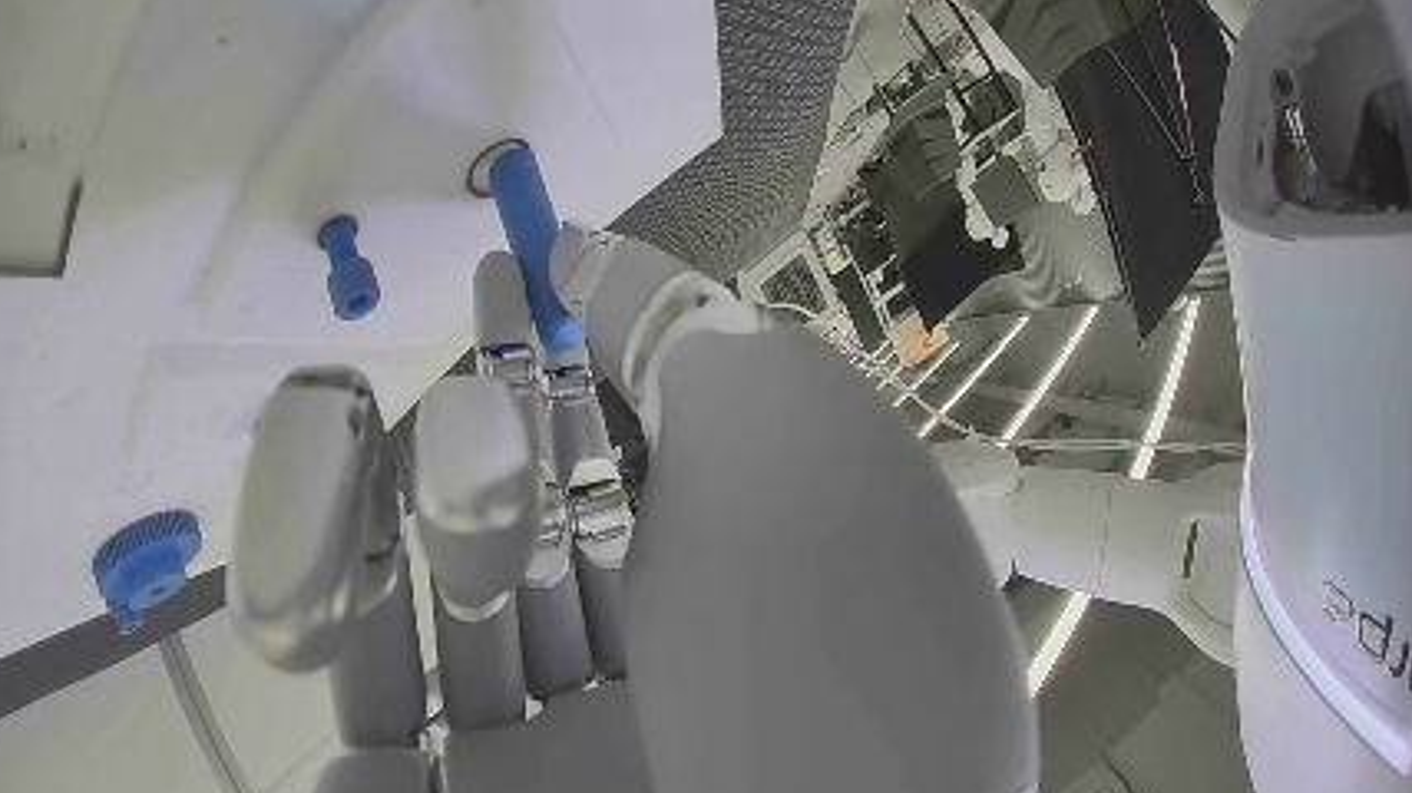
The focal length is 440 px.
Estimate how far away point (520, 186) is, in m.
0.12
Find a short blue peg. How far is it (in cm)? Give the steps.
Pixel: (348, 265)
Edge pixels: (339, 215), (358, 319)
Size in pixels = √((358 - 339)² + (319 - 215)²) = 106 px
Physical size ≈ 2.4 cm
Depth = focal length × physical size / size in pixels = 440 × 2.4 / 106 = 10.0 cm
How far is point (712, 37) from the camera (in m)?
0.14
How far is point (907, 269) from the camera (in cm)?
221.9
